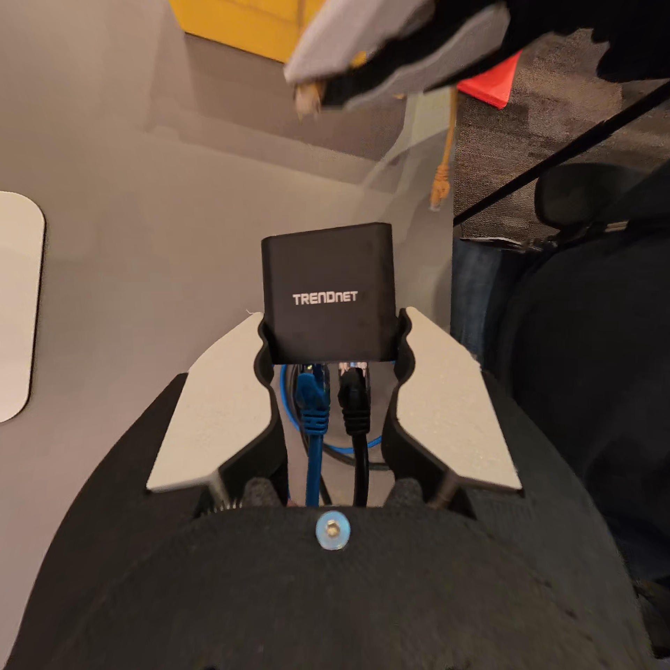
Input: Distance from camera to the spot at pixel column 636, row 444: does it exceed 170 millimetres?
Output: yes
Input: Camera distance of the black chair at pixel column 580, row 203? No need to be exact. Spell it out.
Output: three hundred sixteen millimetres
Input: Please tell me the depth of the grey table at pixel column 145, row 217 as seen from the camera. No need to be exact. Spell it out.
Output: three hundred three millimetres
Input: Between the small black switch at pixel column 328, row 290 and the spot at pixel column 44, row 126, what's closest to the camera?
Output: the small black switch at pixel column 328, row 290
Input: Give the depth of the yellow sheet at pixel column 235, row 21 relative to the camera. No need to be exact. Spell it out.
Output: two hundred ninety-three millimetres
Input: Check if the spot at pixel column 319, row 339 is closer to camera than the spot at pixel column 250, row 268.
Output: yes
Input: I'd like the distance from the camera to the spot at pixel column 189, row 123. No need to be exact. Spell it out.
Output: three hundred fifteen millimetres
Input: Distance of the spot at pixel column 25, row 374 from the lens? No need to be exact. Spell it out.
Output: two hundred seventy-six millimetres
